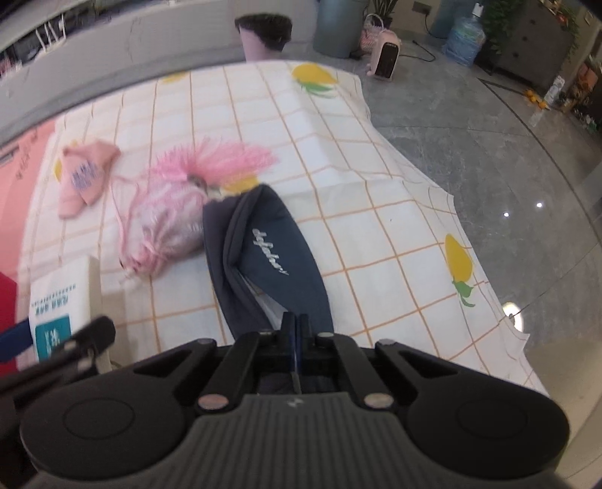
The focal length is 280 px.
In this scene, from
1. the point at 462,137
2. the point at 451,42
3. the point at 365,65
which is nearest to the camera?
the point at 462,137

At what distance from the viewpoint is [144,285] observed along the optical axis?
0.194 meters

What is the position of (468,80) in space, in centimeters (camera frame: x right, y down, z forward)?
(117.2, -117.6, 138.4)

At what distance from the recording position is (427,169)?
880mm

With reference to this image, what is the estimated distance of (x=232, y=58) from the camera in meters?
1.109

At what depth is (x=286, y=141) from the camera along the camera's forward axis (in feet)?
0.872

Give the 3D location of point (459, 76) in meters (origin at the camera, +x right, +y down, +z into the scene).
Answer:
(1.087, -1.174, 1.373)

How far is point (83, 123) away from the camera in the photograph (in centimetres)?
26.5

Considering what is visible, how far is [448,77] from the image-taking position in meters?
1.326

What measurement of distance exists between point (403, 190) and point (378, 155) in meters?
0.057

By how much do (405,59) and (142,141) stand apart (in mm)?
1711

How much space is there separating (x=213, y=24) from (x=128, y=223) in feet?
4.649

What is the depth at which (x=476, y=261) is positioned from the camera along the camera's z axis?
0.275 metres

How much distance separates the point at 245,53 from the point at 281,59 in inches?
7.45

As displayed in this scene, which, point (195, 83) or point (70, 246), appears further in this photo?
point (195, 83)

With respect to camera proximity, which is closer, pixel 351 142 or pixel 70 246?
pixel 70 246

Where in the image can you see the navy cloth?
[278, 256]

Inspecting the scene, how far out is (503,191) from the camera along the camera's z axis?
902 millimetres
